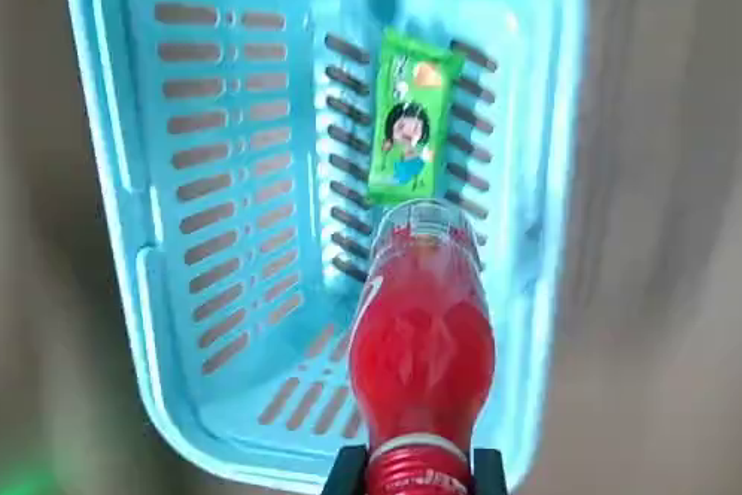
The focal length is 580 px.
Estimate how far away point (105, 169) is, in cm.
29.2
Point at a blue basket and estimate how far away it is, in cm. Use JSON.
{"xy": [230, 35], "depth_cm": 34.8}
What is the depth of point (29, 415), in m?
0.633
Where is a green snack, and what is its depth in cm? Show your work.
Pixel: (417, 72)
Opposite edges: (377, 114), (446, 128)
Size in the image = √((446 − 377)² + (128 − 114)²) = 70 px
Actual size ≈ 4.9 cm
Depth = focal length × actual size / size in the image = 580 × 4.9 / 70 = 40.6 cm
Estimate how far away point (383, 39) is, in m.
0.391
